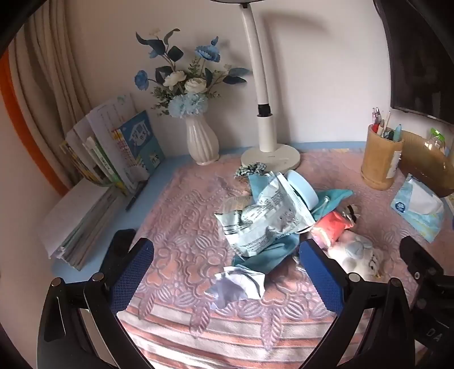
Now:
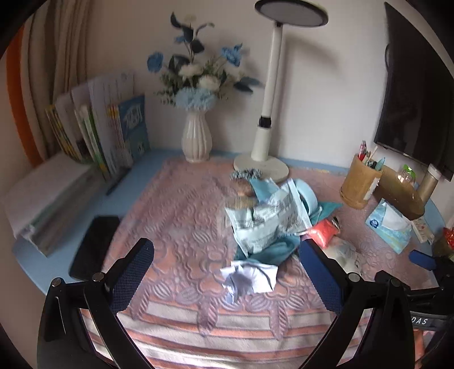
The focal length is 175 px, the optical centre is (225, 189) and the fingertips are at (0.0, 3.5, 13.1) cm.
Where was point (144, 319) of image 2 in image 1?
[148, 319]
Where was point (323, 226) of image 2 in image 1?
[328, 221]
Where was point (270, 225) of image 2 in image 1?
[256, 228]
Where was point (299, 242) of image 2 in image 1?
[298, 243]
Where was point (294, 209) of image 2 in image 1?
[289, 206]
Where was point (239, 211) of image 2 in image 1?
[226, 215]
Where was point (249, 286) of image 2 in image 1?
[242, 292]
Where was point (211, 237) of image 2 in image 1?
[212, 241]
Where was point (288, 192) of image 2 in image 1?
[278, 188]
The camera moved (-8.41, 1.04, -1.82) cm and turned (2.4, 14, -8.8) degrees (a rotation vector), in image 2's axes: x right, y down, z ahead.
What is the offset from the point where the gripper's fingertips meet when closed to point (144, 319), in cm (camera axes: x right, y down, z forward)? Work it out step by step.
In image 1: (148, 319)
Lens distortion: too large to triangulate
Depth ≈ 16.7 cm
Right of the camera ≈ -10.9 cm
Down from the camera ≈ 17.5 cm
Offset = (right, down, depth) − fingertips = (-10.9, 17.5, 16.7) − (0.0, 3.5, 13.1) = (-10.9, 14.0, 3.6) cm
Would the fingertips close on that exact spot? no
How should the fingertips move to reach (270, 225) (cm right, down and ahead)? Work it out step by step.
In image 1: (256, 228)
Lens distortion: small
With the camera's turn undone = (256, 228) rotated by (-2.4, -14, 8.8) degrees = (206, 236)
Disparity in x = 206 − 270 = -64 px
Pixels from centre = 206 − 225 = -19 px
Depth = (focal length × move right − pixels from centre × move ahead) ÷ disparity = (175 × (-8.41) − (-19) × (-1.82)) ÷ (-64) = (-1471.75 − 34.58) ÷ (-64) = -1506.33 ÷ (-64) = 23.5 cm
Right of the camera ≈ 6.3 cm
Down from the camera ≈ 5.0 cm
Offset = (right, down, depth) − fingertips = (6.3, 5.0, 23.5) − (0.0, 3.5, 13.1) = (6.3, 1.5, 10.4) cm
Would the fingertips close on that exact spot? no
